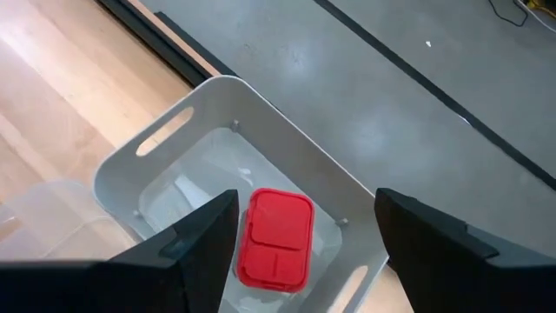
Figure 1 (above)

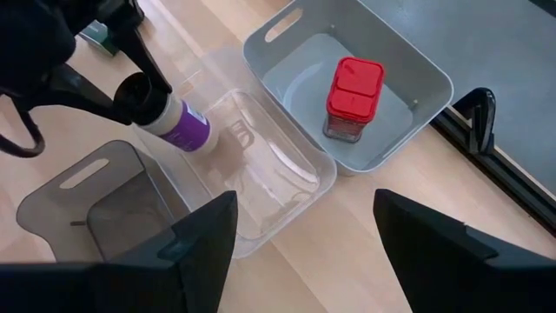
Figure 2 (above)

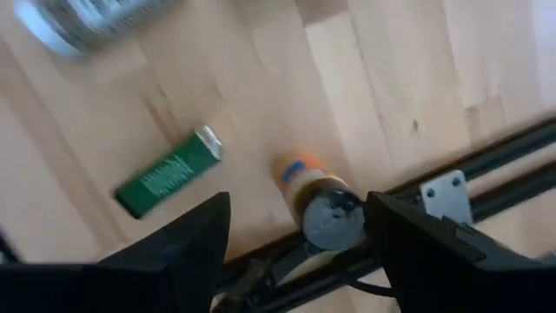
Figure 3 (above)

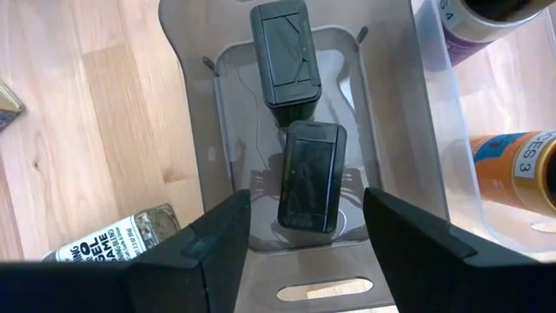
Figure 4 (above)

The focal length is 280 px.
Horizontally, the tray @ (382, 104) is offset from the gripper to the right.
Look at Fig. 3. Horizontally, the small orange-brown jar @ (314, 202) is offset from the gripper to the right.
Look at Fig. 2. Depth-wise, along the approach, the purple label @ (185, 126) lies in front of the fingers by 18.2 cm.
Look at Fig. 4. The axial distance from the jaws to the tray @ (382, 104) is 13.4 cm.
